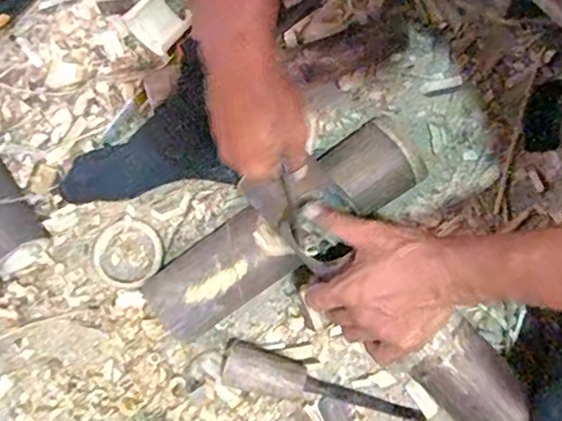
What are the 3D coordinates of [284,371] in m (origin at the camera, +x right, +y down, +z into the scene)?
(0.004, 0.160, 0.579)

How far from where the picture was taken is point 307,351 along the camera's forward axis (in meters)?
0.61

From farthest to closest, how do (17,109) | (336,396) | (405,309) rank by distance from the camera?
(17,109), (336,396), (405,309)

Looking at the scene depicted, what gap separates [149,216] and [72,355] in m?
0.17

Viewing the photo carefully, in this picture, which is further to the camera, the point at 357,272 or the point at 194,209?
the point at 194,209

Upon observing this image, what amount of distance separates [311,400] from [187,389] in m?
0.13

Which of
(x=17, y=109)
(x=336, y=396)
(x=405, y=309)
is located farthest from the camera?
(x=17, y=109)

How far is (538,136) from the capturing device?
2.043 feet

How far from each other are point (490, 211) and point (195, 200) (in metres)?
0.32

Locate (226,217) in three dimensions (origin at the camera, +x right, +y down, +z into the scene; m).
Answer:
(-0.059, 0.007, 0.634)

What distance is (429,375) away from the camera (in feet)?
1.68

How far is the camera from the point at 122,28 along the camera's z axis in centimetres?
67.0

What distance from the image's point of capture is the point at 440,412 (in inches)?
23.25

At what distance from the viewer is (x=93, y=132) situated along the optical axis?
66.2cm

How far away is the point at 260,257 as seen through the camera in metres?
0.58

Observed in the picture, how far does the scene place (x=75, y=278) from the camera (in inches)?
25.01

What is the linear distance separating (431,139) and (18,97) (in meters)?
0.47

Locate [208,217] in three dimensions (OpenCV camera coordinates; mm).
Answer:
(-78, 8, 633)

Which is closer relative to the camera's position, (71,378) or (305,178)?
(305,178)

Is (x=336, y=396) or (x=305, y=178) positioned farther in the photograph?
(x=336, y=396)

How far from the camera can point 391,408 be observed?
0.59 meters

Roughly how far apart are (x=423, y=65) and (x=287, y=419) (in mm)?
410

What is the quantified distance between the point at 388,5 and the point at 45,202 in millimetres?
442
